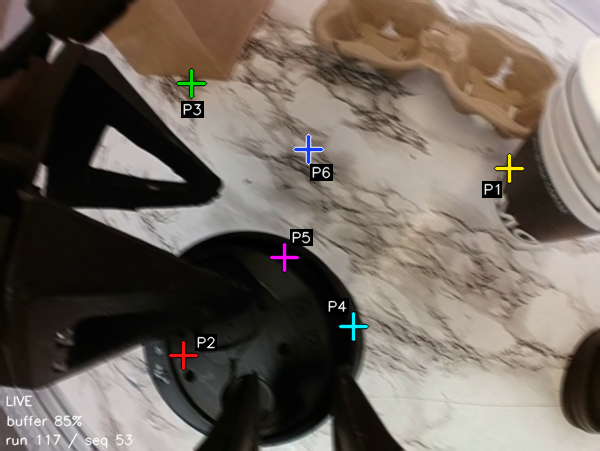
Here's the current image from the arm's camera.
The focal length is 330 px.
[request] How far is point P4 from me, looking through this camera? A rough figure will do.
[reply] ~11 centimeters
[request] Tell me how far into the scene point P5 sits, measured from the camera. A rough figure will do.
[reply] ~12 centimeters
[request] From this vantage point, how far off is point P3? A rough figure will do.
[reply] ~29 centimeters
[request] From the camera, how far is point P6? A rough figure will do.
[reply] ~25 centimeters
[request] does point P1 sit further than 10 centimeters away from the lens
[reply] yep
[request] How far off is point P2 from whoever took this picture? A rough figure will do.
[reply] ~12 centimeters
